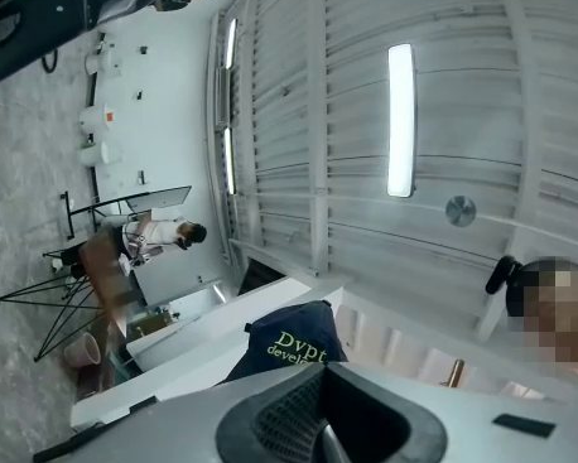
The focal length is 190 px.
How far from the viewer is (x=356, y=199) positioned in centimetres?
199.6

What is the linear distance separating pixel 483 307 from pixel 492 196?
961 millimetres

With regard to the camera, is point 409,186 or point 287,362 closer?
point 287,362

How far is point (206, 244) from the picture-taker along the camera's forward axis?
15.853 feet

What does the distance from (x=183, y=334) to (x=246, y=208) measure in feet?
8.784

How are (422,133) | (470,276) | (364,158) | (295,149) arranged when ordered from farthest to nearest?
1. (295,149)
2. (364,158)
3. (422,133)
4. (470,276)

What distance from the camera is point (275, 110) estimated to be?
2.930 m

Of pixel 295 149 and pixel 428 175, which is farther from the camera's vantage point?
pixel 295 149

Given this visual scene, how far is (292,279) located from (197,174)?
3532 mm

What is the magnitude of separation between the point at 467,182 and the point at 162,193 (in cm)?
347.6

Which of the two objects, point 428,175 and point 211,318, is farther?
point 211,318

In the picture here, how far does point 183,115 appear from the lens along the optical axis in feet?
13.544

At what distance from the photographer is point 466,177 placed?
3.673ft

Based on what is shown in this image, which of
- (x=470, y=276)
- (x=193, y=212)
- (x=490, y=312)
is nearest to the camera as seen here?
(x=490, y=312)

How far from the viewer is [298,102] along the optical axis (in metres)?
2.510

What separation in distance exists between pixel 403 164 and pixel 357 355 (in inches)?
294.57

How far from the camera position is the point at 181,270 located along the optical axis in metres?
4.494

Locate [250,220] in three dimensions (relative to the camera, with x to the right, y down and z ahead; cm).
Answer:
(-75.9, -23.1, 382.9)

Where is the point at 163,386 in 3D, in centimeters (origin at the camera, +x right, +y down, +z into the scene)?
(-91.1, 98.2, 93.9)

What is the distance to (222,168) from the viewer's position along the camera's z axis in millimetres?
4794

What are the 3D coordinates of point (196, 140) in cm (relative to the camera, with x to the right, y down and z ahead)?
(-224.0, -221.2, 441.3)

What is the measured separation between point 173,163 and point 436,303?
545.2 cm

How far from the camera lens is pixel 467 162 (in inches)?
43.12
